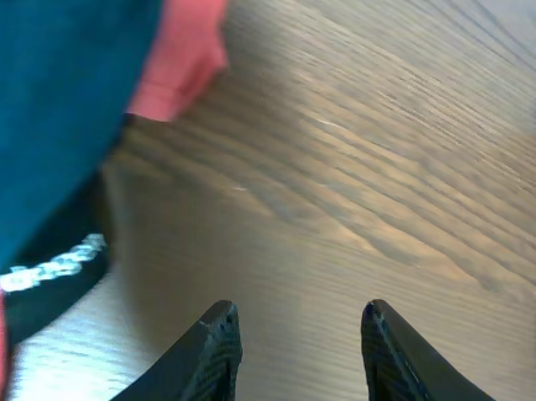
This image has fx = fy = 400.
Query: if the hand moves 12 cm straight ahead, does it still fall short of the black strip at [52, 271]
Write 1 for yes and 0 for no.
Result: 0
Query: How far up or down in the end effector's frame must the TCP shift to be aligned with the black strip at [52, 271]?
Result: 3.1 cm down
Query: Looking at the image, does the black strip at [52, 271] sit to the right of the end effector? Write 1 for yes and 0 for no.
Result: 0
